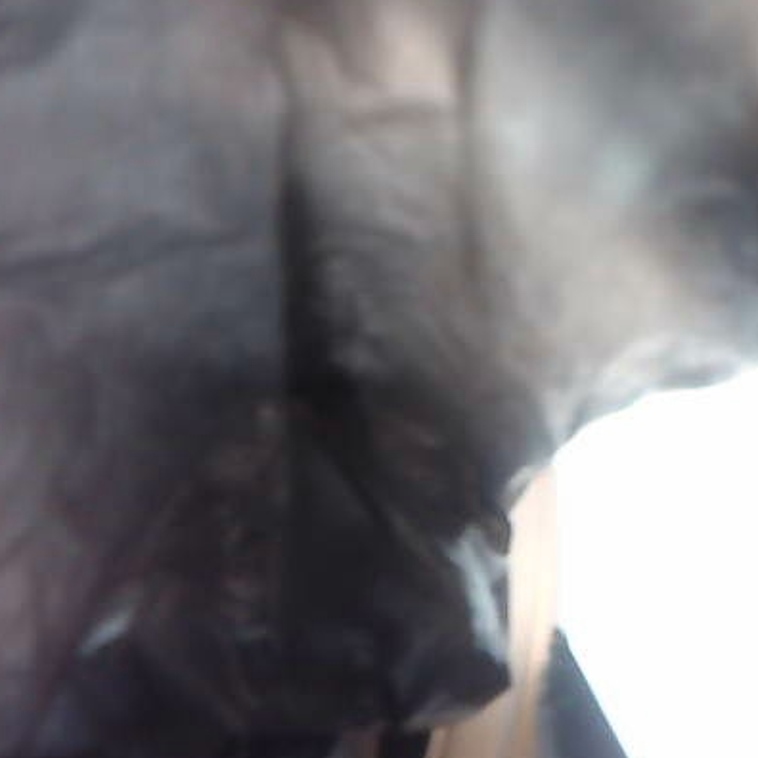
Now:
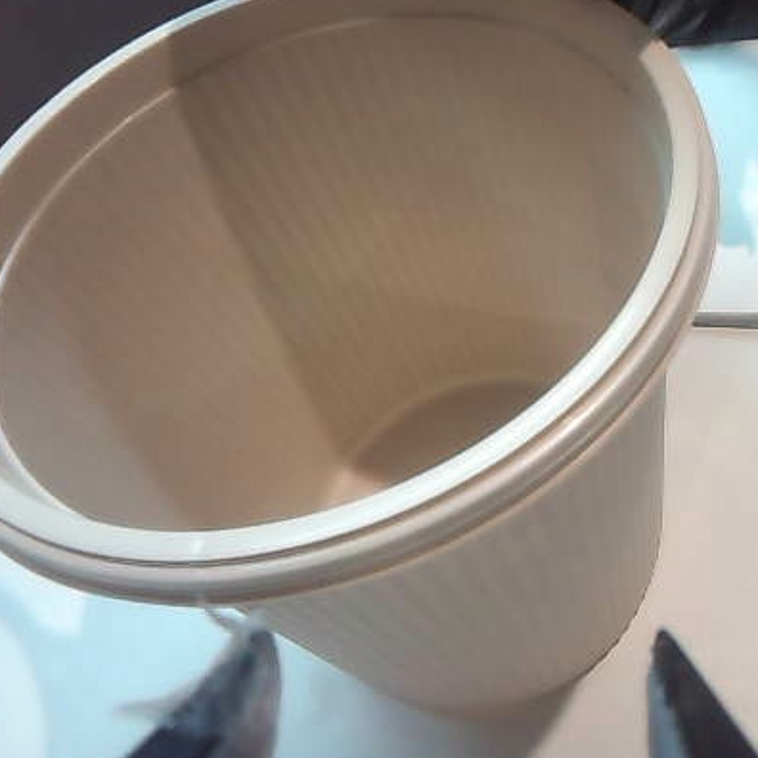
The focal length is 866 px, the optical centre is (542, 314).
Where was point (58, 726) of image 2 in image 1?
out of view
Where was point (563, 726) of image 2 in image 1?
out of view
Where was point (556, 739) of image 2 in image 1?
out of view
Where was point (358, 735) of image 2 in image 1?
out of view
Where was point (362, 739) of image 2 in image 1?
out of view
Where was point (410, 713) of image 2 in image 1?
out of view
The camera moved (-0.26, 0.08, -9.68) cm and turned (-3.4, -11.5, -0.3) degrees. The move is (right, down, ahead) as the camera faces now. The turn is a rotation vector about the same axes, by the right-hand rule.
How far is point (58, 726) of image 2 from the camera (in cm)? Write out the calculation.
Same point in image 1: out of view, so can't triangulate
Estimated depth ≈ 44.8 cm
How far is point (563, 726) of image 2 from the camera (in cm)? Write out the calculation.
Same point in image 1: out of view, so can't triangulate
Estimated depth ≈ 40.7 cm
